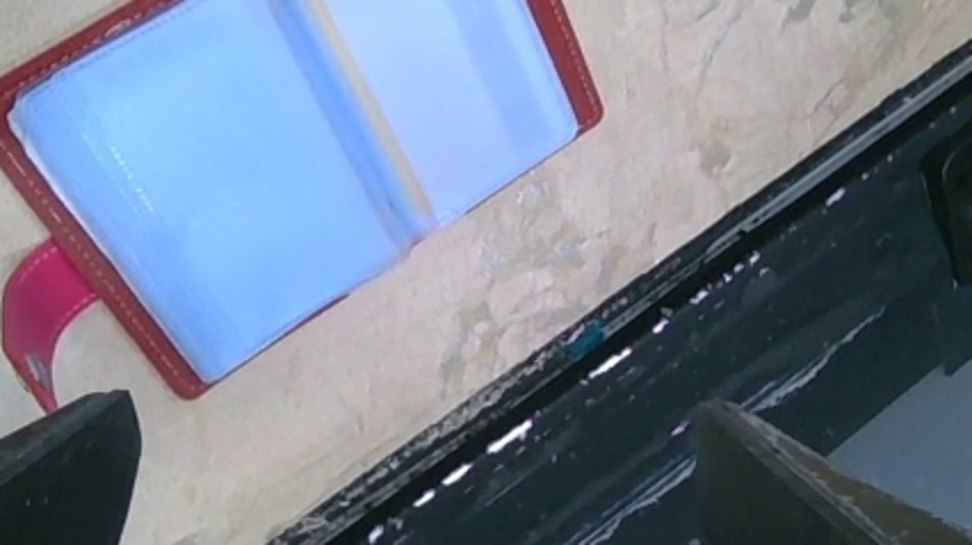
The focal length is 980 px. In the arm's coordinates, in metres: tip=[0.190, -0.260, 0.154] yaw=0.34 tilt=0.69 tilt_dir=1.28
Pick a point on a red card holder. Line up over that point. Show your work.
Red card holder: pixel (62, 279)
Going straight down, the gripper lands at: (213, 208)
Offset right in the picture ≈ -0.039 m
Offset up in the picture ≈ -0.018 m
Picture right, in the arm's axes = (cos(yaw), sin(yaw)) = (cos(0.34), sin(0.34)) = (0.943, 0.333)
Picture up, in the arm's axes = (-sin(yaw), cos(yaw)) = (-0.333, 0.943)
Move = offset right × picture right + offset up × picture up = -0.039 × (0.943, 0.333) + (-0.018) × (-0.333, 0.943) = (-0.031, -0.030) m
Target = tip + move = (0.190, -0.260) + (-0.031, -0.030) = (0.159, -0.290) m
Length of the move = √((-0.031)² + (-0.030)²) = 0.043 m
Already lined up (within 0.02 m)? 0.043 ≥ 0.02, so no
